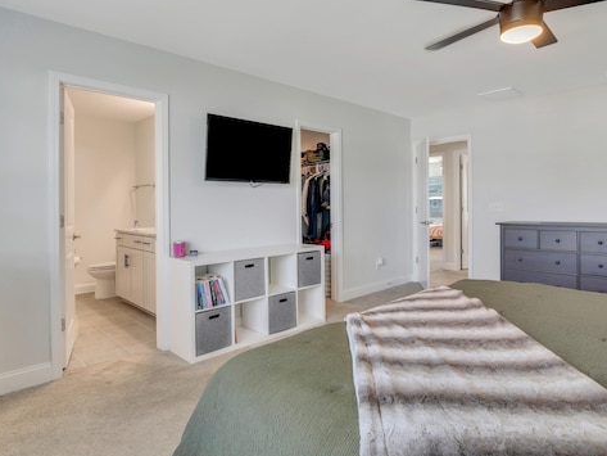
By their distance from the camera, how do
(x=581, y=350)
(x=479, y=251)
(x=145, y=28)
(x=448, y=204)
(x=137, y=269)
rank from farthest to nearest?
(x=448, y=204)
(x=479, y=251)
(x=137, y=269)
(x=145, y=28)
(x=581, y=350)

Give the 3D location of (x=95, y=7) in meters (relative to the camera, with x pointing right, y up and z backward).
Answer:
(-1.29, 1.37, -2.27)

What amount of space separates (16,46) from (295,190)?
2445mm

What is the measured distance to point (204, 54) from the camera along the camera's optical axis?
2984 millimetres

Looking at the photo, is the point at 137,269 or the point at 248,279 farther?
the point at 137,269

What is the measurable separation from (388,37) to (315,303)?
7.92ft

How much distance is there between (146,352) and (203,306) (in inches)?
24.5

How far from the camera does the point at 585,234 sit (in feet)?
11.4

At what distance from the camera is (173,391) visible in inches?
90.3

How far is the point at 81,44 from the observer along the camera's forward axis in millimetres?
2518

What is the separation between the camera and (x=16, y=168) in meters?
2.29

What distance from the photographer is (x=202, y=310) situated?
2.76 m

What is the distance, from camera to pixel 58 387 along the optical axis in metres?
2.33

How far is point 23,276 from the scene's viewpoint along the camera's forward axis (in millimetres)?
2337

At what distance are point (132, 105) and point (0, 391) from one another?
10.5 feet

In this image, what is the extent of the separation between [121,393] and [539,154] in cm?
469

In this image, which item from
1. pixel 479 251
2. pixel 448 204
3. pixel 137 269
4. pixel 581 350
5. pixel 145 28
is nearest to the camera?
pixel 581 350

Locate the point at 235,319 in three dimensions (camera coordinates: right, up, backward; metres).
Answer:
(-0.58, -0.78, -3.15)

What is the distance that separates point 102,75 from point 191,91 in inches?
26.9

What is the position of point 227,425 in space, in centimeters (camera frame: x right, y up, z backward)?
(-20, -53, -100)

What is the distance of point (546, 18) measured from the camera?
2.50 meters

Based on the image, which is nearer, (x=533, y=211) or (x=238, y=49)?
(x=238, y=49)

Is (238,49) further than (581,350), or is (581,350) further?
(238,49)
